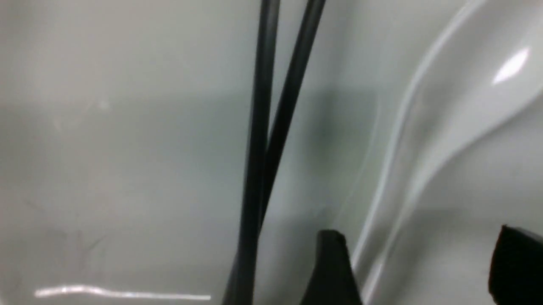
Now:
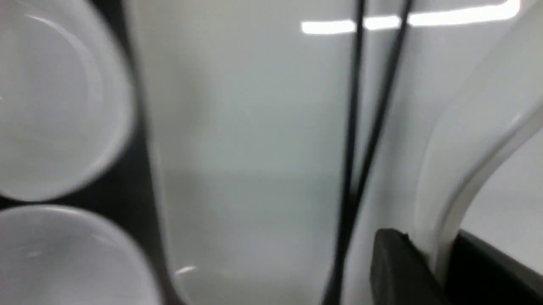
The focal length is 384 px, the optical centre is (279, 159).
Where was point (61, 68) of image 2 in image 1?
out of view
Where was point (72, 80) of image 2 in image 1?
out of view
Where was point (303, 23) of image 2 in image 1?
out of view
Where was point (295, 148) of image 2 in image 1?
[211, 80]
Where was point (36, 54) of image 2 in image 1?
out of view
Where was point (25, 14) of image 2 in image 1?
out of view
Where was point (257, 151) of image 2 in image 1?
[153, 85]
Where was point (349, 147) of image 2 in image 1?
[291, 74]
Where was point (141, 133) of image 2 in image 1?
out of view
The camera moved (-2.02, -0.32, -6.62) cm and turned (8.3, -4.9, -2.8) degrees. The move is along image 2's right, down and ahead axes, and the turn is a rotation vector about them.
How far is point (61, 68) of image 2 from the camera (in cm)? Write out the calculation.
Match in image 1: out of view, so can't triangulate
Depth: about 20.9 cm
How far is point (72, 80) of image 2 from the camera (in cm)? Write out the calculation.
Match in image 1: out of view, so can't triangulate
Depth: about 21.1 cm
